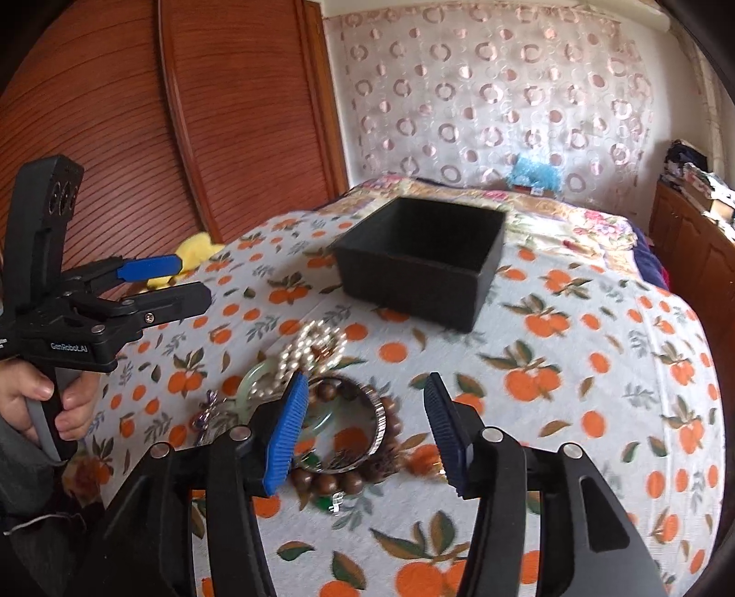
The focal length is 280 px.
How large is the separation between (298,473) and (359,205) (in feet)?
3.766

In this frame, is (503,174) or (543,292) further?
(503,174)

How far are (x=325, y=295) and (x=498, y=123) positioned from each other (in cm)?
195.1

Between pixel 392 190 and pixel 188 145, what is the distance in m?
0.951

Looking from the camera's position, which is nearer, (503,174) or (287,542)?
(287,542)

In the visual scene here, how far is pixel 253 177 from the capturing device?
36.61 inches

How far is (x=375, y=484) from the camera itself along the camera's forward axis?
0.137 meters

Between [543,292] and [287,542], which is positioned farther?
[543,292]

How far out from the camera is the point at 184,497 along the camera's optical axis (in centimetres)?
5.4

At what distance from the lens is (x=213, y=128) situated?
709 millimetres

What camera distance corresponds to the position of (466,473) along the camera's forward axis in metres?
0.064

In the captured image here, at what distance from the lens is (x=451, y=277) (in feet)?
0.615

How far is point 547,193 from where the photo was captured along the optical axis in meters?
1.423

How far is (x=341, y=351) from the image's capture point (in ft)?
0.701

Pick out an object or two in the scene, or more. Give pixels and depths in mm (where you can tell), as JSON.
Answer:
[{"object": "wooden sliding doors", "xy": [229, 115], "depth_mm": 740}, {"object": "pale green bangle", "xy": [250, 384]}, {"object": "black open box", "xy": [420, 264], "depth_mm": 196}, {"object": "pearl strand", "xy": [317, 352]}, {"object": "silver bangle", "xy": [374, 430]}]

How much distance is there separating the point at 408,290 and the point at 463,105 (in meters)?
1.969

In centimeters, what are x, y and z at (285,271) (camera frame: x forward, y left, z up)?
(32.7, 9.7, 4.6)

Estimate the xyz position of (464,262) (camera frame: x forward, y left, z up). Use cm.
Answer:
(27.7, -10.1, 4.8)
